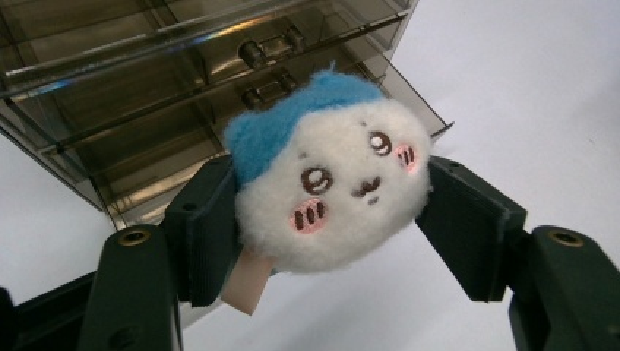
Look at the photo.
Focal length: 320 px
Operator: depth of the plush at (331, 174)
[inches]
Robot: Its depth is about 3.3 in.
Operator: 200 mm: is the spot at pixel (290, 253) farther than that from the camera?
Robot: No.
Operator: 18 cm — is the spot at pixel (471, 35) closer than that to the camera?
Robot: No.
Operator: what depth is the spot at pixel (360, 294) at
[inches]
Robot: About 7.6 in from the camera.
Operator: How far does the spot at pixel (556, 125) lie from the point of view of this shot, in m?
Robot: 0.286 m from the camera.
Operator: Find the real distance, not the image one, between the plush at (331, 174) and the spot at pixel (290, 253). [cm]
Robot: About 2.4 cm, straight-line.
